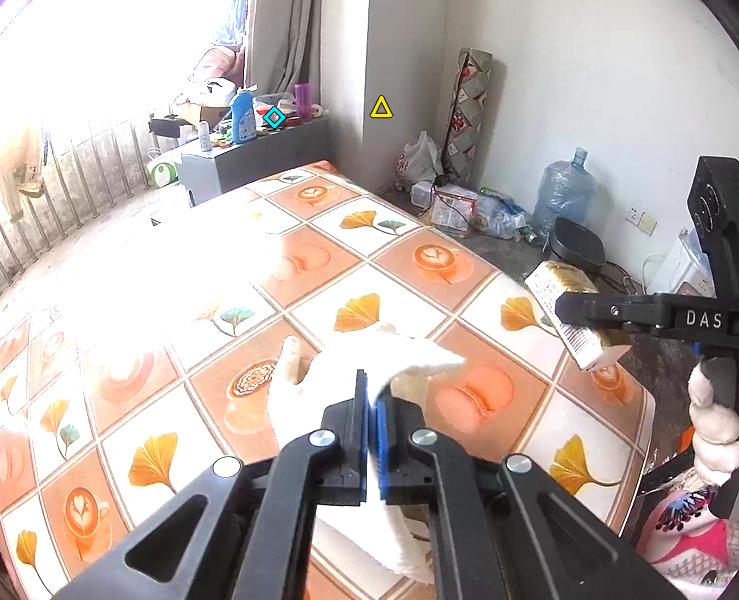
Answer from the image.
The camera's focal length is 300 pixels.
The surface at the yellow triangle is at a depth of 112.5 cm.
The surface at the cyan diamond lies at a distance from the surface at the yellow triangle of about 46.7 cm.
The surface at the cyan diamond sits 96.7 cm from the camera.
